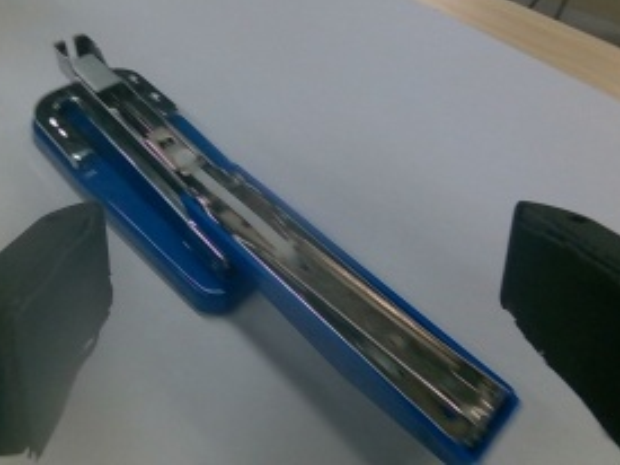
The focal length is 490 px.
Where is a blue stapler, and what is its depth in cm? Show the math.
Position in the image: (224, 238)
Edge pixels: (215, 313), (298, 215)
Span in the image = √((298 − 215)² + (313 − 215)²) = 128 px
Real span ≈ 4.5 cm
Depth = focal length × real span ÷ span in the image = 490 × 4.5 ÷ 128 = 17.2 cm
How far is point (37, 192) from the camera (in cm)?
20.6
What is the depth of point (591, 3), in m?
1.192
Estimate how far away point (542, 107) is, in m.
0.260
